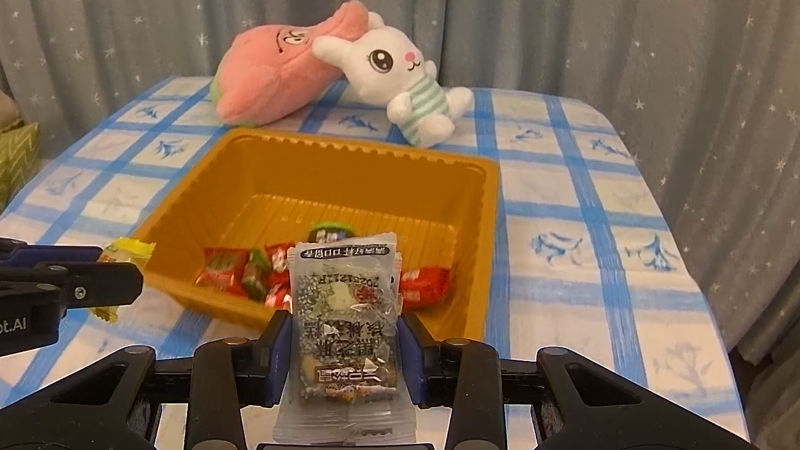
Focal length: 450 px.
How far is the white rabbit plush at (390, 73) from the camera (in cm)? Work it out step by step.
Actual span ~ 15.3 cm
Edge pixels: (352, 41), (454, 128)
Span in pixels = sqrt((454 - 352)**2 + (128 - 41)**2) = 134 px
Depth = focal length * actual span / span in pixels = 450 * 15.3 / 134 = 51.4 cm
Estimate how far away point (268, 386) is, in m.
0.089
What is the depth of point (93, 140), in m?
0.603
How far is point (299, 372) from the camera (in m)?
0.130
